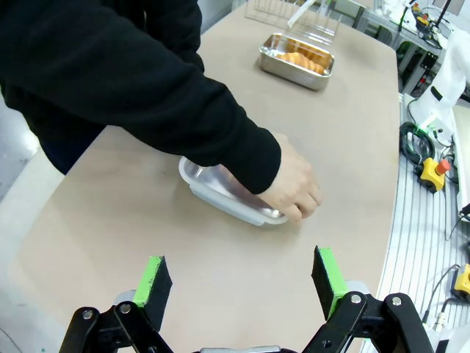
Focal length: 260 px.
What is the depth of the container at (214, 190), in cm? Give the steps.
True span ≈ 18.5 cm
Opposite edges: (180, 162), (277, 224)
Span in pixels = √((277 - 180)² + (224 - 162)²) = 115 px
Distance from the camera = focal length × true span / span in pixels = 260 × 18.5 / 115 = 41.8 cm
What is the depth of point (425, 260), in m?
0.57
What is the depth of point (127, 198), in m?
0.43
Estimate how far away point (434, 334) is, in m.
0.42
